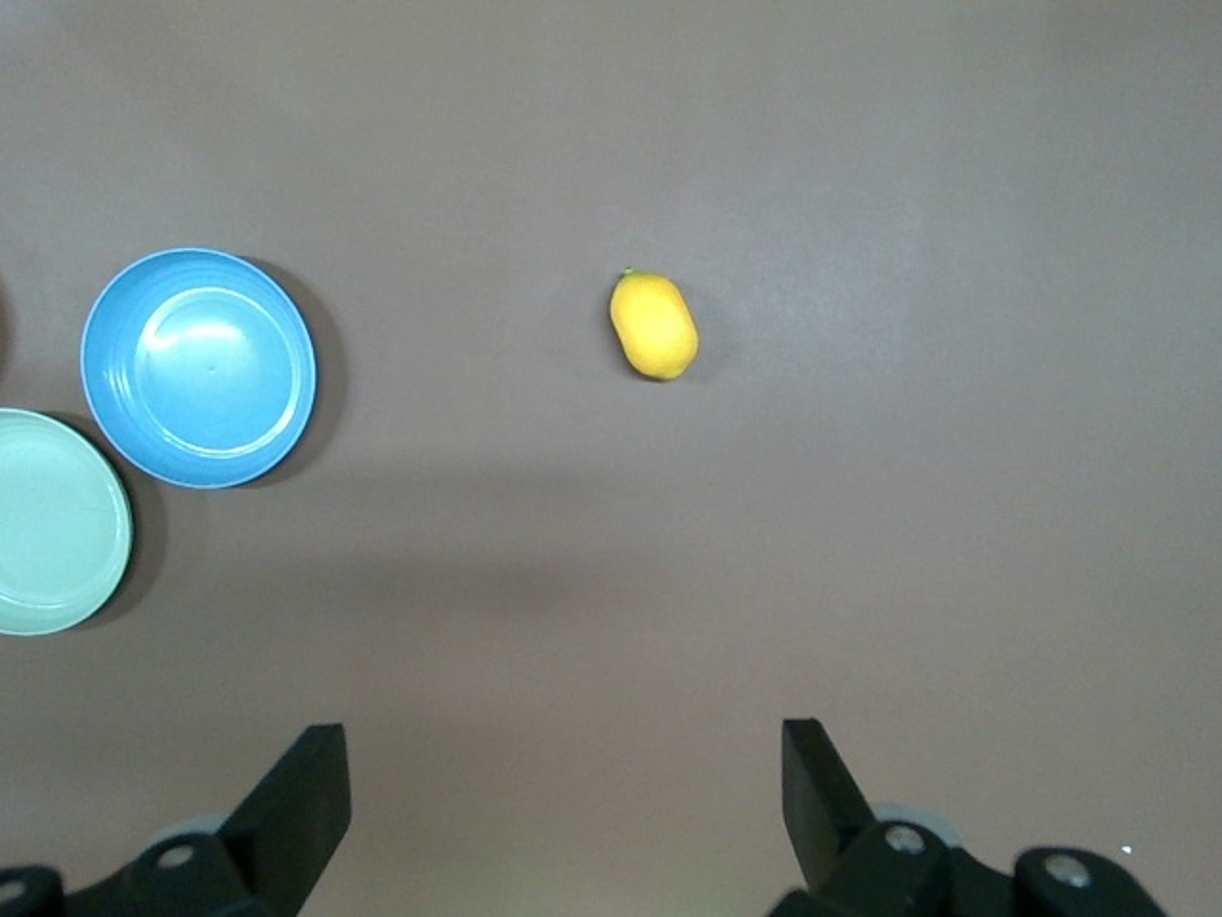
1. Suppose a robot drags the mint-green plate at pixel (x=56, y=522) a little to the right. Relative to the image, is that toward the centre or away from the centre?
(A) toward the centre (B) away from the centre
A
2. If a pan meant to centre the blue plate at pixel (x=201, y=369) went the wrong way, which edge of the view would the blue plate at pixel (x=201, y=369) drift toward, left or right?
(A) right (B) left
B
